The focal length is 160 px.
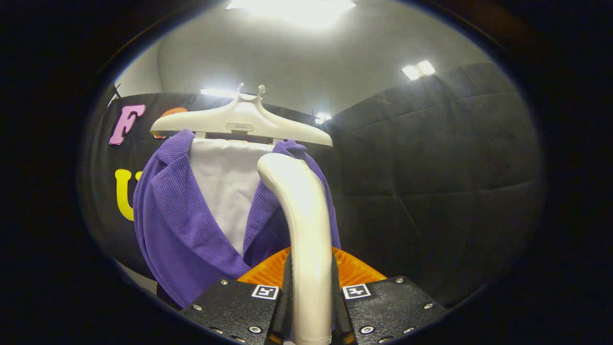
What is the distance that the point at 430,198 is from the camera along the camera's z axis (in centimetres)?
43.4

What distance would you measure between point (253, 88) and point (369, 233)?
2.594m

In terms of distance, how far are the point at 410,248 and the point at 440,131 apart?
20.39 inches

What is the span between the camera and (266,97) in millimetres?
2234

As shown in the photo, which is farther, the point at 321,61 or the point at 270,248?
the point at 321,61

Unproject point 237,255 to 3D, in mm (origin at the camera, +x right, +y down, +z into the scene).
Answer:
(-101, 122, 176)

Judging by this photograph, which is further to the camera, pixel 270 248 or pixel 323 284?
pixel 270 248

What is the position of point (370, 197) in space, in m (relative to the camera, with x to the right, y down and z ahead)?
(0.269, 0.095, 0.664)

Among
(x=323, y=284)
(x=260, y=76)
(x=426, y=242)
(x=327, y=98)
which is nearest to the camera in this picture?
(x=323, y=284)

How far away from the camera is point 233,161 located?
21.8 centimetres

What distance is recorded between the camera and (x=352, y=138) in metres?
0.830

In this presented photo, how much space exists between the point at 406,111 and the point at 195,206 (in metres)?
0.801

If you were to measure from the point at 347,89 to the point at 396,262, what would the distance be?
259.1 centimetres

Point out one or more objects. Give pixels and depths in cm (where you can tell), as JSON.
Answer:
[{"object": "white panel", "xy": [225, 187], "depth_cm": 20.5}, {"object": "garment steamer", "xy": [304, 215], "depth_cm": 11.7}, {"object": "purple ribbed garment", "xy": [168, 225]}, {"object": "cream hanger", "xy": [241, 122]}]

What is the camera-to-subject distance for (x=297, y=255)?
0.342 feet

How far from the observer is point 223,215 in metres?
0.194

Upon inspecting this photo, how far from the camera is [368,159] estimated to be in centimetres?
71.9

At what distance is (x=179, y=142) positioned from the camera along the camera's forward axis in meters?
0.167
